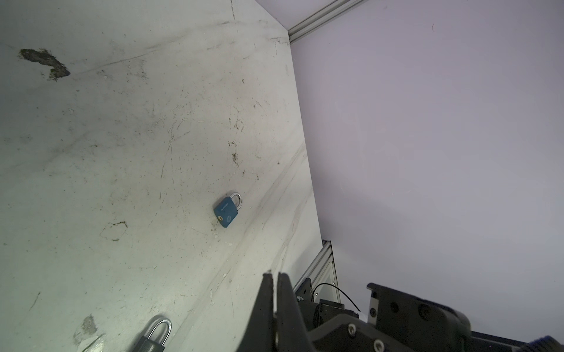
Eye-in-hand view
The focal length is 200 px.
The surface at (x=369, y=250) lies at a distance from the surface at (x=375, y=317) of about 0.608 meters.
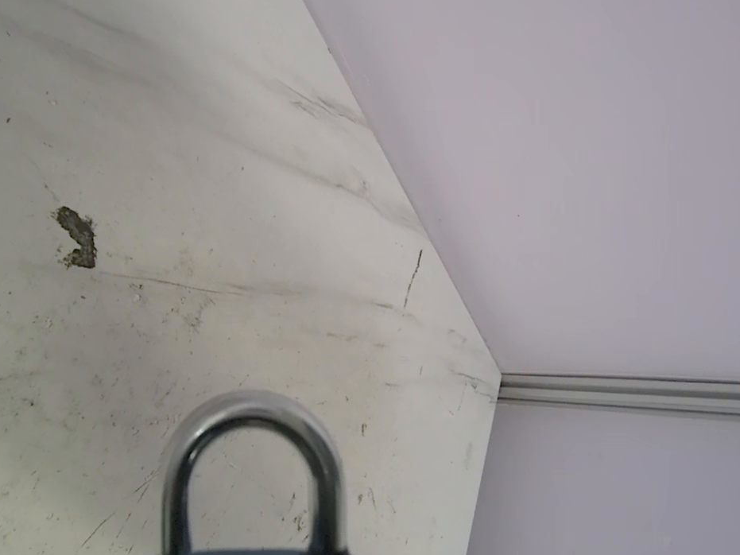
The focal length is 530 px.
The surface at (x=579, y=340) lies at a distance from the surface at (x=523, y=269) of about 0.136 meters.
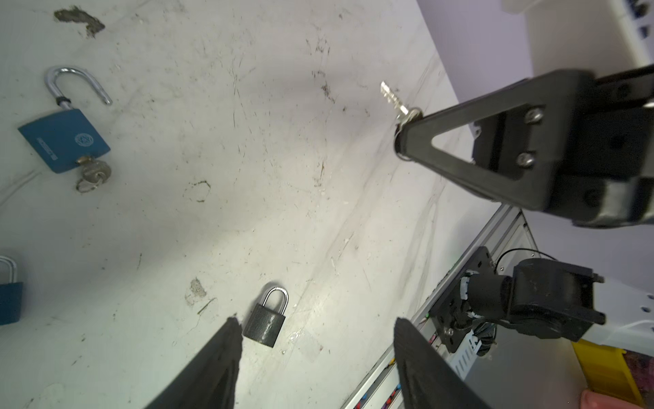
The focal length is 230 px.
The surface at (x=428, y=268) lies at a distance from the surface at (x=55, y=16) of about 0.496 meters.
